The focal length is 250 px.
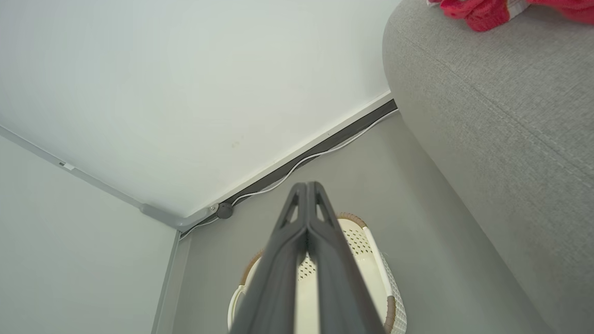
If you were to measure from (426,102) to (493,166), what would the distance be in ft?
0.388

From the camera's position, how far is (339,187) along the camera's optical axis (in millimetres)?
648

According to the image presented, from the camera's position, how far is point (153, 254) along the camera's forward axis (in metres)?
0.763

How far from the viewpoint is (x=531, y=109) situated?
0.178 metres

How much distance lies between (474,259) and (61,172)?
957mm

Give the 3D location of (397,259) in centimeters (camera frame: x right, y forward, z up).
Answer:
(18.4, 46.3, -16.9)

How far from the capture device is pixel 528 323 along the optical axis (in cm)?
31.1

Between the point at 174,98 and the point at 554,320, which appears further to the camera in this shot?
the point at 174,98

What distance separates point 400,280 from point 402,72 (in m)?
0.341

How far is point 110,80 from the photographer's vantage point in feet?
1.866

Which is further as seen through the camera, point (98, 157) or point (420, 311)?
point (98, 157)

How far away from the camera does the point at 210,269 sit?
0.765 m

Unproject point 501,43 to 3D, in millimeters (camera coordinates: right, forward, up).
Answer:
(175, 211, 105)

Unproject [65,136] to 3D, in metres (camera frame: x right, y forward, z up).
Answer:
(-0.599, 0.642, 0.078)

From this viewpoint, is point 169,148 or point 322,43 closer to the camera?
point 322,43

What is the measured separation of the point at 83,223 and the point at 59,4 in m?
0.506

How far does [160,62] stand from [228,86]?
0.151 m

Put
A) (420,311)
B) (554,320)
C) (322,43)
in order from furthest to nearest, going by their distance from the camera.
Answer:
(322,43) > (420,311) > (554,320)

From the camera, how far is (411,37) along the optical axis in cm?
32.3

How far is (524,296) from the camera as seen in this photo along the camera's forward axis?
12.95 inches

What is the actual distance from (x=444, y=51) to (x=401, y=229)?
33.5 cm

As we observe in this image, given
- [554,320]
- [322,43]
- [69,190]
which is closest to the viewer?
[554,320]

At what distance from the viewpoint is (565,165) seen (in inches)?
6.03
